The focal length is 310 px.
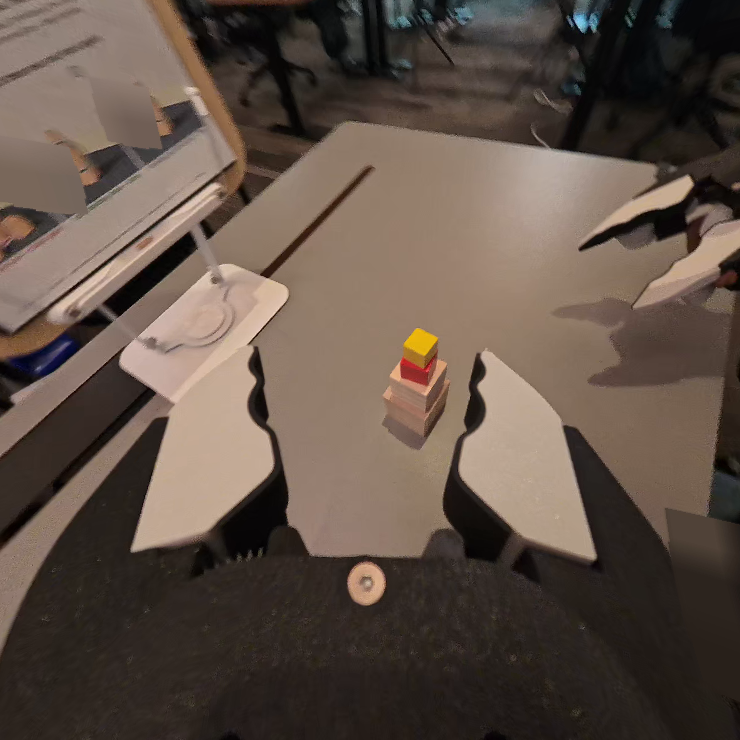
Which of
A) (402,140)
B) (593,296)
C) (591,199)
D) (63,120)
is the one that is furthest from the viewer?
(402,140)

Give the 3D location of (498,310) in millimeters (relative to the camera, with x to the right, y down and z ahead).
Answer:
(170, -78, 411)

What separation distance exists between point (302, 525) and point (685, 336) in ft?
1.565

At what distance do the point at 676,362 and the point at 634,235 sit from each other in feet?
0.490

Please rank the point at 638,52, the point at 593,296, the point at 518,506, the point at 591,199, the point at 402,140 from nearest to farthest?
the point at 518,506 < the point at 593,296 < the point at 591,199 < the point at 402,140 < the point at 638,52

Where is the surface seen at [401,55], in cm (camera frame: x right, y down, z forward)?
(27.9, -282.4, 279.0)

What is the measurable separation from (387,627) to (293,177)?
75.6 cm

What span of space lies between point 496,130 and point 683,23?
0.855 meters

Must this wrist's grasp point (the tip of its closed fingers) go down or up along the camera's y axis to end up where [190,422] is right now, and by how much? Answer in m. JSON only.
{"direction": "down", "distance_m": 0.024}

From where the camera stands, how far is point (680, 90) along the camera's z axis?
6.035 ft

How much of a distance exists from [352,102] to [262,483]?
322.7cm

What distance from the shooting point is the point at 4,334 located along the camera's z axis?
25.7 cm

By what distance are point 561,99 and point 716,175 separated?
266.3 centimetres

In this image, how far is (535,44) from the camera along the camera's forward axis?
255.4 cm

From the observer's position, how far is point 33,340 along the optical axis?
275 mm

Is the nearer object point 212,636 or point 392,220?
point 212,636

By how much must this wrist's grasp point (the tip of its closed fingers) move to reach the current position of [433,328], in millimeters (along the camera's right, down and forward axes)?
(85, -45, 267)

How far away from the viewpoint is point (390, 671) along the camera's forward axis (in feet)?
0.134

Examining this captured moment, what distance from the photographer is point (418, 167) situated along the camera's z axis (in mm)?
603

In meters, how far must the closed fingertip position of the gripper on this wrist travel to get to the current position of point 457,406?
0.237

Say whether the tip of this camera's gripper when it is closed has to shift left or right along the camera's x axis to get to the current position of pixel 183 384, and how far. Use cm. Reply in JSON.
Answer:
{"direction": "left", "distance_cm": 24.6}

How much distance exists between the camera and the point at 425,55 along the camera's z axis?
8.975ft

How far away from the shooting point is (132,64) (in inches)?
10.67

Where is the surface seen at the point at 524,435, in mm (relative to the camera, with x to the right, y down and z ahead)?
(41, 18, 83)

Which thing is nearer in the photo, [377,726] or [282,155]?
[377,726]

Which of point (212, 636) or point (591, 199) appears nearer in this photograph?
point (212, 636)

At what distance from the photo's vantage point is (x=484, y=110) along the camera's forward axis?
7.065 feet
